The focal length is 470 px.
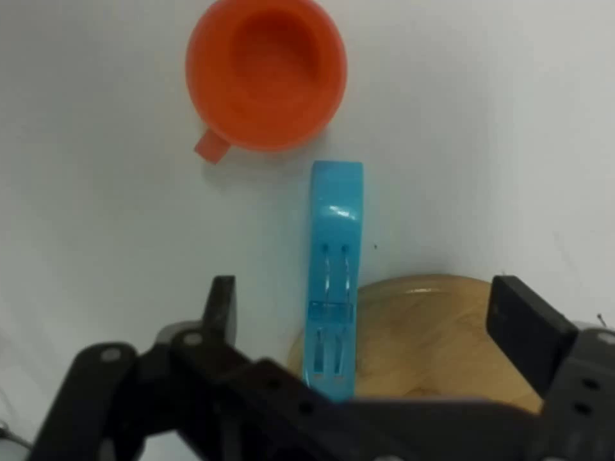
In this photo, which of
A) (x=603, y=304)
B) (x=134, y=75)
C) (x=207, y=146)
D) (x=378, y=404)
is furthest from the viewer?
(x=603, y=304)

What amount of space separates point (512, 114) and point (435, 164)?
1.47 inches

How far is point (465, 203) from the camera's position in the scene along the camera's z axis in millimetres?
235

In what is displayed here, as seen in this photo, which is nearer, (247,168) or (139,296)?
(247,168)

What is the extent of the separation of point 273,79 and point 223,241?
0.090 metres

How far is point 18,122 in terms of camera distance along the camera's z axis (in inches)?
8.47

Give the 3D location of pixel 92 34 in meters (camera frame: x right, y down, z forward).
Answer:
(-0.093, -0.085, 0.197)

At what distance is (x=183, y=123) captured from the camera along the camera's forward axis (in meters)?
0.215

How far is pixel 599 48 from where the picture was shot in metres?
0.202

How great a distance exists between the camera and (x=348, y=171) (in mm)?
209

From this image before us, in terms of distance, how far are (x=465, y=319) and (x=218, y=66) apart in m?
0.180

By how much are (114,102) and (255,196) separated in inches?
3.11

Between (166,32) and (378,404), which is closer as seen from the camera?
(378,404)

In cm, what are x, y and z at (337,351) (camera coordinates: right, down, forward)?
(1.3, 5.4, 21.0)

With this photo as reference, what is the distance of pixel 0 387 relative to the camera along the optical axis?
304mm

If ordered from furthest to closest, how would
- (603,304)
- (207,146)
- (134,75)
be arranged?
(603,304), (134,75), (207,146)

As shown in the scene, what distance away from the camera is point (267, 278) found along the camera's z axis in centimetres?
25.7

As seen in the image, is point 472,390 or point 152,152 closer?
point 152,152

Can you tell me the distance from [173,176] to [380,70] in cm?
10.8

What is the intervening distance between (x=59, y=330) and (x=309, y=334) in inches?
6.62

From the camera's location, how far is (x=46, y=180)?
9.04 inches

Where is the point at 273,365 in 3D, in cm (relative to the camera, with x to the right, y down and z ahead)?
(-0.7, 2.8, 9.8)

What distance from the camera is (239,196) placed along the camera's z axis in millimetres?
234
